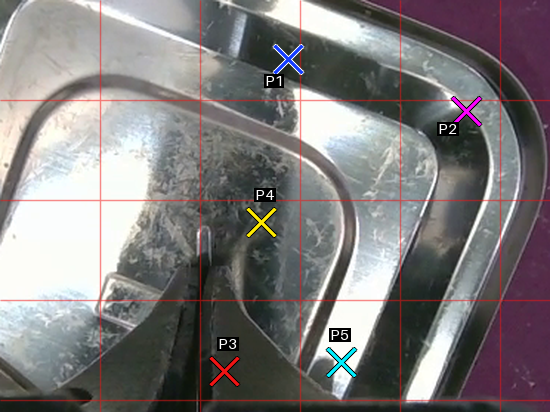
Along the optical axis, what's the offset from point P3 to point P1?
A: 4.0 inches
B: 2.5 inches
B
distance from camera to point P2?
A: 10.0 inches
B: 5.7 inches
B
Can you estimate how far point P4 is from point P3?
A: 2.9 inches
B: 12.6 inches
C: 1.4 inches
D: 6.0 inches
A
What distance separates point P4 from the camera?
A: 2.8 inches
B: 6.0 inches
B
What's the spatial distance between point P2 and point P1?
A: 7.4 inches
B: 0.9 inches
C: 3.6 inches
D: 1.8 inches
D
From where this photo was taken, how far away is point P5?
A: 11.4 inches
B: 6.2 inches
B
